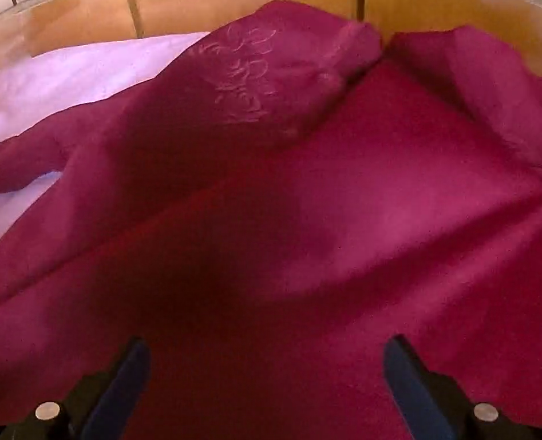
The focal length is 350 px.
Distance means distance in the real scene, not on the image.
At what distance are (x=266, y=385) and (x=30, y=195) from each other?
25.4 centimetres

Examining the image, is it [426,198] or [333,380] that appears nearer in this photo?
[333,380]

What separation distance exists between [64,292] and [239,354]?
0.097 meters

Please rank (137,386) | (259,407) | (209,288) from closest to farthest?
1. (137,386)
2. (259,407)
3. (209,288)

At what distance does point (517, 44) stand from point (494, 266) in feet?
1.233

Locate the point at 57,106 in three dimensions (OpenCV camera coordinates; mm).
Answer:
(-264, -147, 365)

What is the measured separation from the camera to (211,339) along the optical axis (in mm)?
154

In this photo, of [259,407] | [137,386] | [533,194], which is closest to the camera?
[137,386]

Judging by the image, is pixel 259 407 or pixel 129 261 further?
pixel 129 261

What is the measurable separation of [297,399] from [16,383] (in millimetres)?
144

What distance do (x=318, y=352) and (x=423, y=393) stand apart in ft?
0.253

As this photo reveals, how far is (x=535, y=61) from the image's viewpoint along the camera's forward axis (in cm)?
34.6

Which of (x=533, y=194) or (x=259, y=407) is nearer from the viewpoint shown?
(x=259, y=407)

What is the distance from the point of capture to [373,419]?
0.127 metres

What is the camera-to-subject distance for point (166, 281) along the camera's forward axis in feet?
0.546

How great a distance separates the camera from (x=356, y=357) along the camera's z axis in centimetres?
14.7

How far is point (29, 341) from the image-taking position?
14.4 cm

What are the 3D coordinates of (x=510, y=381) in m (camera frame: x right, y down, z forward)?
(0.119, 0.076, 0.130)

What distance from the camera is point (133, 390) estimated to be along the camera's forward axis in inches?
3.46

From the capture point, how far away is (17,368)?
5.35 inches

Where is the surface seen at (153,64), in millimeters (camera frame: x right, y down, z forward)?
(-144, -195, 391)

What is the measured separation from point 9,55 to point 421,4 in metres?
0.931

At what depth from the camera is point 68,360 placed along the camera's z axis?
143 mm
